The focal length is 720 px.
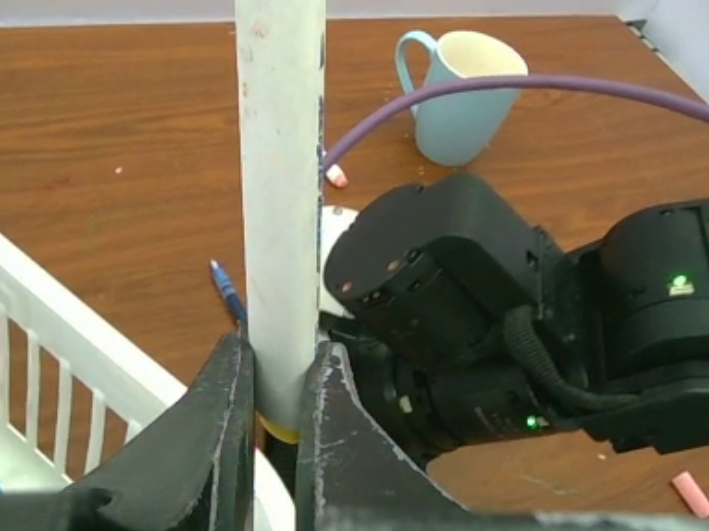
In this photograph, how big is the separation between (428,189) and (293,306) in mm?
153

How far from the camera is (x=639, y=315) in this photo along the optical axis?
0.254 metres

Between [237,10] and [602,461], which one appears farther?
[602,461]

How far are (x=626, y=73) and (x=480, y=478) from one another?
608 mm

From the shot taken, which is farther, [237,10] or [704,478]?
[704,478]

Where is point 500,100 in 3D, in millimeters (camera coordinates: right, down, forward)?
(124, -140, 613)

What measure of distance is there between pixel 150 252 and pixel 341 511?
1.584 ft

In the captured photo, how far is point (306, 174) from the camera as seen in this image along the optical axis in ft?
0.351

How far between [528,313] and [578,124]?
22.88 inches

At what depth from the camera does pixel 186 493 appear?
3.03 inches

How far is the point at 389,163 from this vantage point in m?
0.663

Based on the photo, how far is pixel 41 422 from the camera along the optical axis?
0.429 metres

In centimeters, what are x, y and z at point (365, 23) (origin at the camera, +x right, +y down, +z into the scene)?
(1.2, -27.6, 81.2)

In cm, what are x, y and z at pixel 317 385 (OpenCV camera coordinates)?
(-0.6, 2.0, 12.1)

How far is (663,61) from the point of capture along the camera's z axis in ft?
3.056

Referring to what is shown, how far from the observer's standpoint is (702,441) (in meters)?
0.255

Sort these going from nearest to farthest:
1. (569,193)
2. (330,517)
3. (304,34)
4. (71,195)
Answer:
(330,517)
(304,34)
(71,195)
(569,193)

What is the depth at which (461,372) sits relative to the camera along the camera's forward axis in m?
0.292

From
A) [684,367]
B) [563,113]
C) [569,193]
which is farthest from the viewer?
[563,113]

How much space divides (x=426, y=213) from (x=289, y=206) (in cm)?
15.3

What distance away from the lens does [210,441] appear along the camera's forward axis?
0.094 metres

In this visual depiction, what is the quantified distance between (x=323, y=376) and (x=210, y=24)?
68.3cm

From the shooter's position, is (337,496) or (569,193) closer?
(337,496)
